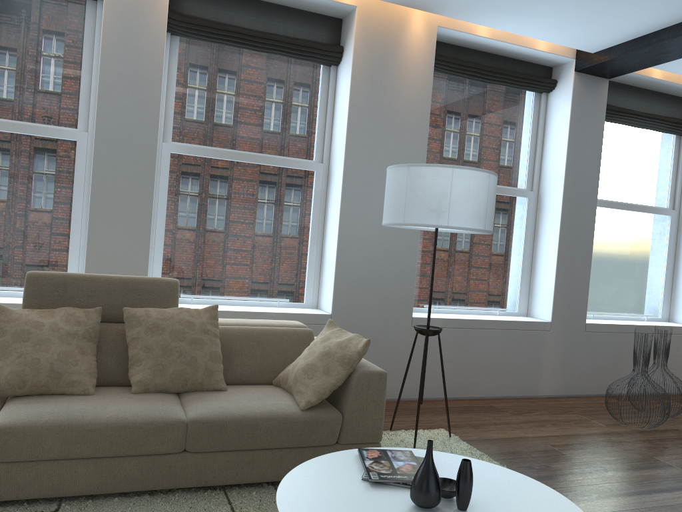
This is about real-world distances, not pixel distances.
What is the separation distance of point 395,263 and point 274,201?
3.51 ft

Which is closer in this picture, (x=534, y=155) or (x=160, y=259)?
(x=160, y=259)

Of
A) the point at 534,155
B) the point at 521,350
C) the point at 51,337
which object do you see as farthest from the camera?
the point at 534,155

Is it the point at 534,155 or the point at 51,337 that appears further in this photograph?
the point at 534,155

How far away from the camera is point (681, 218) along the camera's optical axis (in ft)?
20.2

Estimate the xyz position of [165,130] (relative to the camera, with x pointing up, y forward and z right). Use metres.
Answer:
(0.92, 4.34, -1.29)

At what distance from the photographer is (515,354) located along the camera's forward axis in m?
5.13

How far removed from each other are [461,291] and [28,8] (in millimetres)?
3970

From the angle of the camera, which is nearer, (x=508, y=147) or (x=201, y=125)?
(x=201, y=125)

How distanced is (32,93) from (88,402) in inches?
93.9

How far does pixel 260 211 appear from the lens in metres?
4.59

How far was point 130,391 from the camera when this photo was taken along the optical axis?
298cm

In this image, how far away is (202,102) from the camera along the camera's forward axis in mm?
4428

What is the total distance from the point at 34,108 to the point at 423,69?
286cm

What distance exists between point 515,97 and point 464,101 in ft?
1.82

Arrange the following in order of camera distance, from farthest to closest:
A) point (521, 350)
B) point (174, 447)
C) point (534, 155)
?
point (534, 155)
point (521, 350)
point (174, 447)

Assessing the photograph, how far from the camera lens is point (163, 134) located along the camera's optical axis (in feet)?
14.2

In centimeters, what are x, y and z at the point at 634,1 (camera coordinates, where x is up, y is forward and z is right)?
(170, 395, 196)

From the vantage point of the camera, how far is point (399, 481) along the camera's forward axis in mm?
2054

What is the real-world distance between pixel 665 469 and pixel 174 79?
4210 mm

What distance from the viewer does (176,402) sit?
2.91 metres

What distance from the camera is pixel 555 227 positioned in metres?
5.28

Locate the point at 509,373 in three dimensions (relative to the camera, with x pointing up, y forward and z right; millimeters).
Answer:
(-1019, 5120, 1464)
